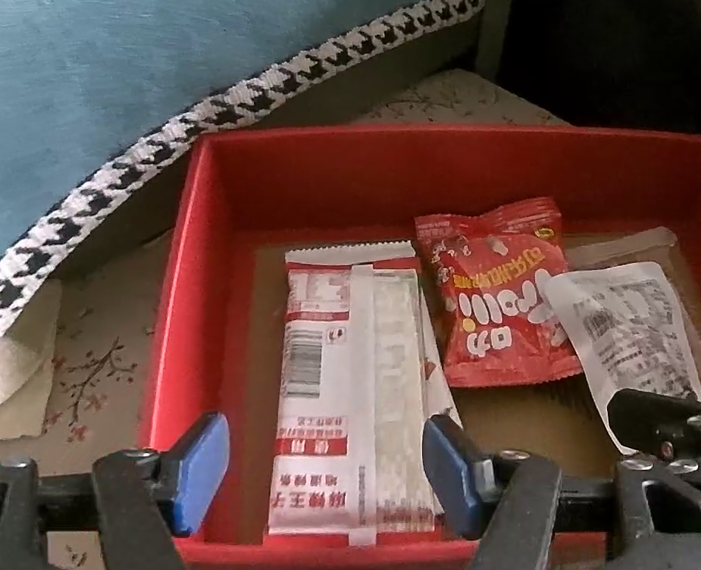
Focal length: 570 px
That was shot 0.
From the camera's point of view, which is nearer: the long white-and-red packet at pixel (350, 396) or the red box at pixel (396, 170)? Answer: long white-and-red packet
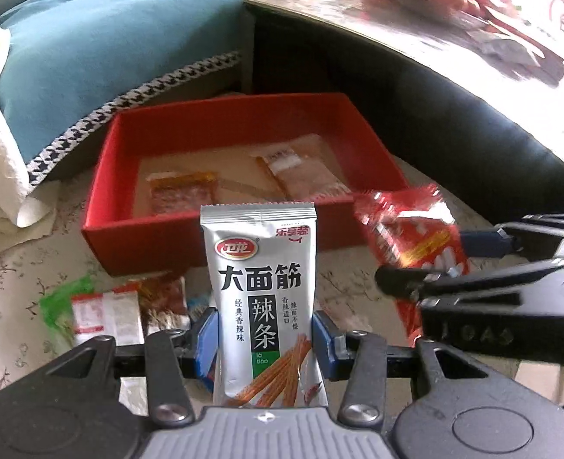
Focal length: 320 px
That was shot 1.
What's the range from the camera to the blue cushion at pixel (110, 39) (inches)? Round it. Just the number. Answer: 11
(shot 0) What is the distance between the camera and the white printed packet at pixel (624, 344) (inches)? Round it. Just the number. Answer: 9
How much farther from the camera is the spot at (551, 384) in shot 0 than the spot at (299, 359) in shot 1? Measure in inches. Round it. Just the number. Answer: 4
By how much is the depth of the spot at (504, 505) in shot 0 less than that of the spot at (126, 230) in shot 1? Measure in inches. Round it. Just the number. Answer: 6
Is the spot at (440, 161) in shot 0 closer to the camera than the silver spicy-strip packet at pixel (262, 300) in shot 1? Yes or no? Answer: No
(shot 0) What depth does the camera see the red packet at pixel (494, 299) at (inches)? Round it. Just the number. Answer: 10
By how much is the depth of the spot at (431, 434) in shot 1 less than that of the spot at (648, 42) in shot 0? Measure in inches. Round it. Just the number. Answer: 9
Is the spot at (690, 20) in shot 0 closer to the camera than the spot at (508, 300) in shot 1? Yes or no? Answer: No
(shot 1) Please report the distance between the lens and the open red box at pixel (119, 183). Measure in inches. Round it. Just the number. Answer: 12
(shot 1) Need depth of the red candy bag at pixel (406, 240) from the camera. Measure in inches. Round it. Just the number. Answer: 7
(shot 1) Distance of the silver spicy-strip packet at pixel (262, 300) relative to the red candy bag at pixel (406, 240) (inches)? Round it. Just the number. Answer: 4
